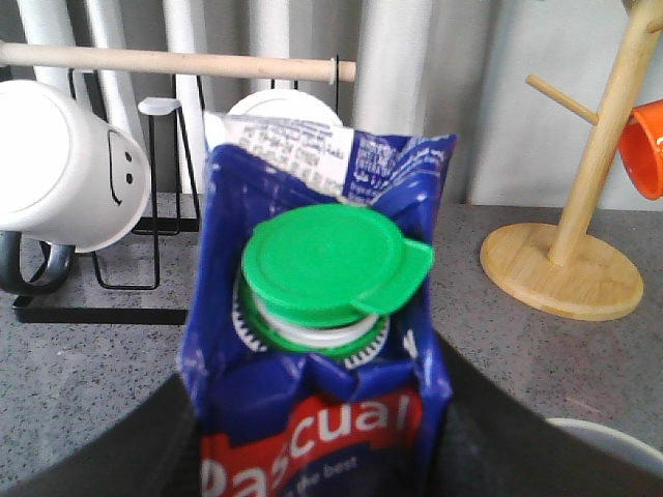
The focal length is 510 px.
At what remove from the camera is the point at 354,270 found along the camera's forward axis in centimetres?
8.6

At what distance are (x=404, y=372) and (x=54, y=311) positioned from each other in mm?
350

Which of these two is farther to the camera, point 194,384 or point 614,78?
point 614,78

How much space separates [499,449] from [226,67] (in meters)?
0.313

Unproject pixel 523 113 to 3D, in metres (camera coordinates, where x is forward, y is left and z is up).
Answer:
(0.508, -0.191, 0.112)

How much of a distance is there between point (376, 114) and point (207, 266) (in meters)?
0.449

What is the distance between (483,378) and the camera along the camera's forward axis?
0.088 metres

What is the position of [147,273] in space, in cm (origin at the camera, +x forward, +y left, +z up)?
(41.5, 15.0, -3.9)

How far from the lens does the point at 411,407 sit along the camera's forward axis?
89mm

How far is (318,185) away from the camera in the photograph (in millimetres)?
107

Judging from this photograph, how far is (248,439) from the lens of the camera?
0.274 ft

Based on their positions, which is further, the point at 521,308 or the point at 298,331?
the point at 521,308

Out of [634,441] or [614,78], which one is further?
[614,78]

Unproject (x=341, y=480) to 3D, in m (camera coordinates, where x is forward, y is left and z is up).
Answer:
(0.093, -0.002, -0.046)

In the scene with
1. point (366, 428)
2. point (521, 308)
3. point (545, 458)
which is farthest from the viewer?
point (521, 308)

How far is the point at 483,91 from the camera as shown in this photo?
52.4cm

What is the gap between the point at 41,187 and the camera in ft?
0.911

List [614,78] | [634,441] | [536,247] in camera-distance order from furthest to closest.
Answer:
[536,247] → [614,78] → [634,441]

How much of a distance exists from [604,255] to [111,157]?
0.407 m

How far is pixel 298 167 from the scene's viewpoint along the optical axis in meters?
0.106

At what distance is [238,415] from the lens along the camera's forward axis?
0.266 feet

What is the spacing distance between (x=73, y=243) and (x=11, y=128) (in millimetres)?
84

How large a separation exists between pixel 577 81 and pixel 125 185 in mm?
413
